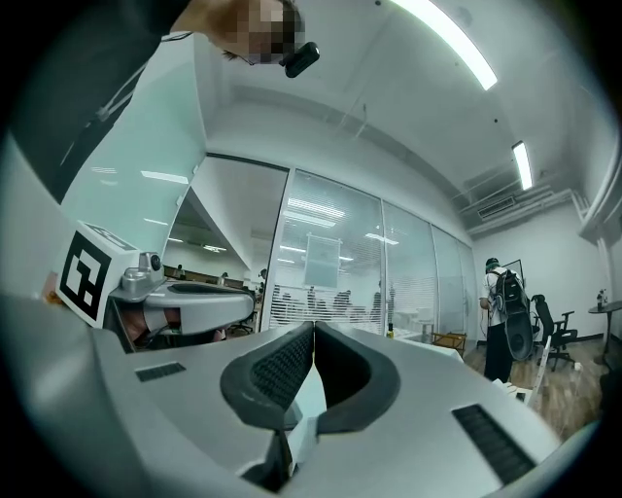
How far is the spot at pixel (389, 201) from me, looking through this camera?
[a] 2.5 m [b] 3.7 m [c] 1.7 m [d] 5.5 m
c
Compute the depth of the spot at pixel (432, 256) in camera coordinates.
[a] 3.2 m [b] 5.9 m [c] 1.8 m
c
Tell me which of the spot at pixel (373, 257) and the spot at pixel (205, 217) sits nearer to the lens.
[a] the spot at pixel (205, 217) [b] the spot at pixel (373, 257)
b
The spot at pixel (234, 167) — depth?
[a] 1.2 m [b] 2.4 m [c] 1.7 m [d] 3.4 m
c
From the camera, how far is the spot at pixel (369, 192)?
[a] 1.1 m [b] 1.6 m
b
